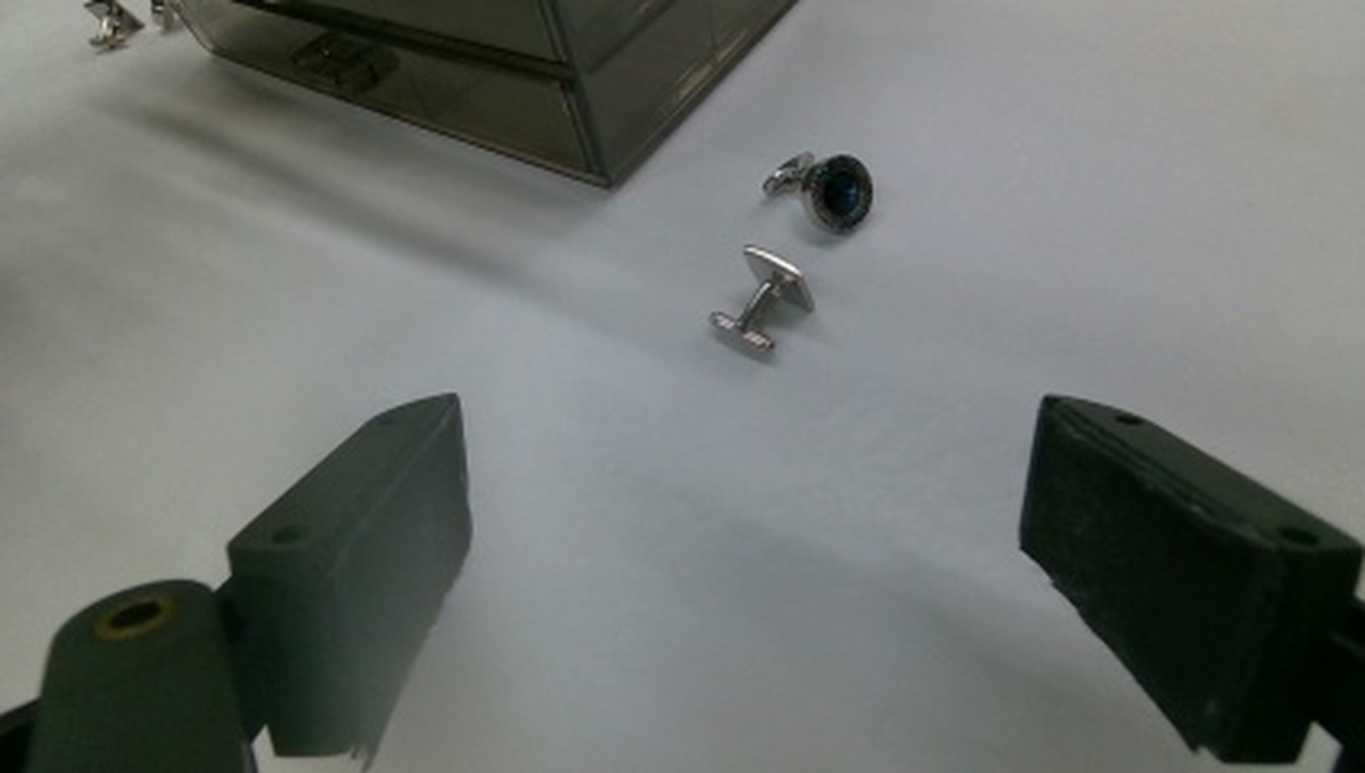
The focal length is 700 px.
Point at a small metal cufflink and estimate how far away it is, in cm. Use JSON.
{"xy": [832, 181], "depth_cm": 16.9}
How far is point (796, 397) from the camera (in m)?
0.151
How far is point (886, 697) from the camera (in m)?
0.116
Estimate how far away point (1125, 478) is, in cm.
7.5
